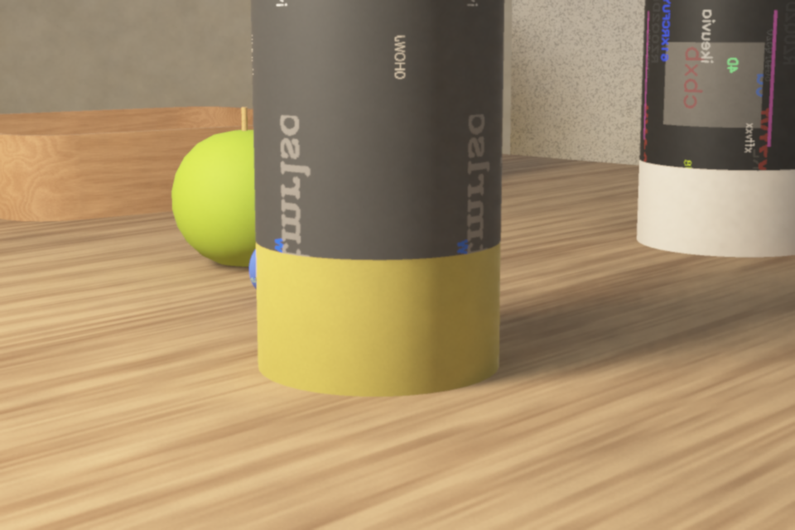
Camera distance of the spot at pixel (749, 67) in centimeters? Round it. Answer in JSON.
Answer:
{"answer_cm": 59}
how far apart the spot at pixel (468, 220) and the spot at pixel (749, 67)
Give it in centimeters. Round it. Answer in JSON.
Answer:
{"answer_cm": 26}
Checking: how far is the spot at pixel (720, 93) from my camera right now in centimeters? Round it. Answer in JSON.
Answer:
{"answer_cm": 60}
Which is farther from the spot the photo was taken from, the spot at pixel (551, 58) or the spot at pixel (468, 220)? Answer in JSON.
Answer:
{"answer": "spot at pixel (551, 58)"}
